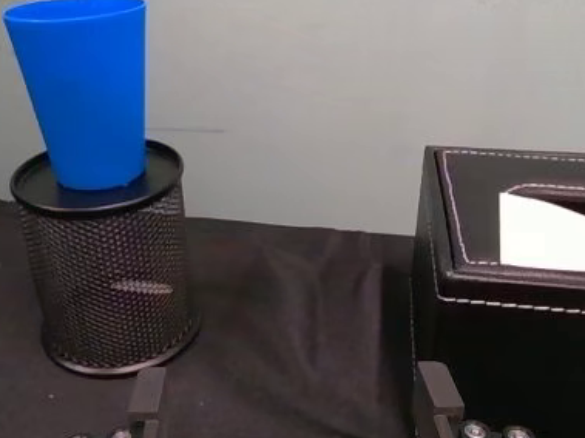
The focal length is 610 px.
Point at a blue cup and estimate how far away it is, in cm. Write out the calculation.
Pixel: (79, 45)
Edge pixels: (28, 92), (144, 92)
Span in the image = 144 - 28 = 116 px
Real span ≈ 5.1 cm
Depth = focal length · real span / span in the image = 610 · 5.1 / 116 = 26.8 cm
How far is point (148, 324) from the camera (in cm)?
30.1
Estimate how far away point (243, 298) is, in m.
0.36
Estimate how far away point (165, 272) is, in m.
0.30
